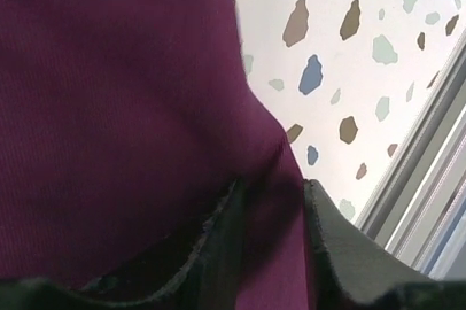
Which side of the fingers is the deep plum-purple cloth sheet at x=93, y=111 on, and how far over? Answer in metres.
left 0.05 m
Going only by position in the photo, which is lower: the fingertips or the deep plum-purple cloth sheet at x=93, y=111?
the fingertips
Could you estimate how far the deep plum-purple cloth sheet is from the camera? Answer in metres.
approximately 0.12 m
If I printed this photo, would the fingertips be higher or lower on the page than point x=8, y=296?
higher
